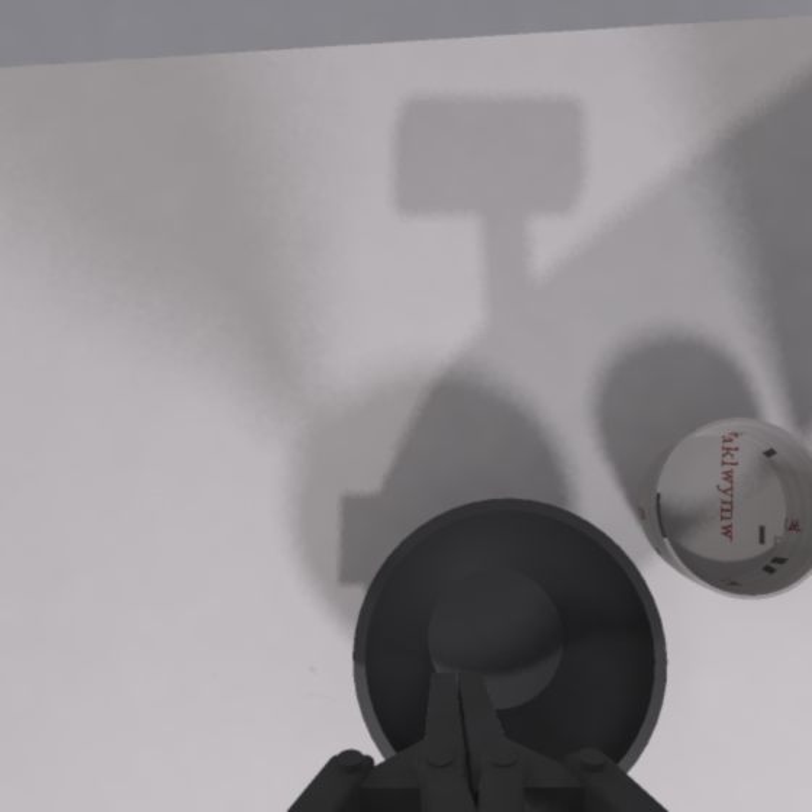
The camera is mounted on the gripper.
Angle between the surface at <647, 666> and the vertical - 18°
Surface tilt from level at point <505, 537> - 53°
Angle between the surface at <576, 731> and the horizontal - 53°
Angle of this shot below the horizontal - 82°
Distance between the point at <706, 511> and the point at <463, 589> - 8 cm
